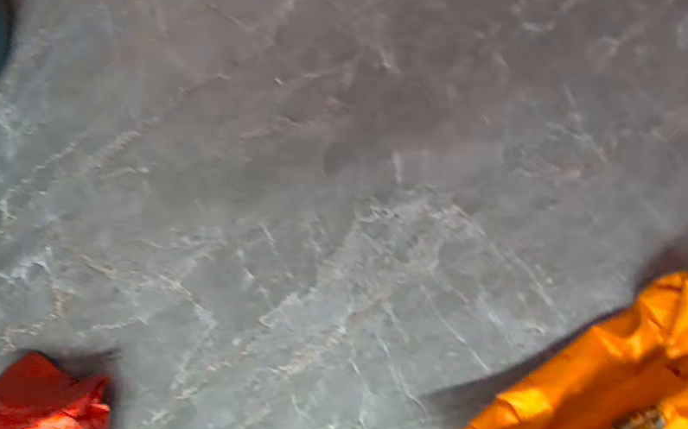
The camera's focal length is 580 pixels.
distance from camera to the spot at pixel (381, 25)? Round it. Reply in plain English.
The spot at pixel (381, 25) is at a depth of 25 centimetres.
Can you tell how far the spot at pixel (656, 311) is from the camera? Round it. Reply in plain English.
The distance between the lens and the spot at pixel (656, 311) is 21 centimetres.
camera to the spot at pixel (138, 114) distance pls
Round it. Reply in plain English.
Measured from the camera, the spot at pixel (138, 114) is 27 centimetres away.
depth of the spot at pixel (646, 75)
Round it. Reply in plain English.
The depth at the spot at pixel (646, 75) is 23 centimetres.
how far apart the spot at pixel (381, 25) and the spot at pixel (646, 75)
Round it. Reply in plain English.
The 3D distance between the spot at pixel (381, 25) and the spot at pixel (646, 75) comes to 11 centimetres.
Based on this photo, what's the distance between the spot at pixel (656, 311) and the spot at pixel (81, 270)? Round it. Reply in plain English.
The vector from the spot at pixel (656, 311) to the spot at pixel (81, 270) has a length of 25 centimetres.
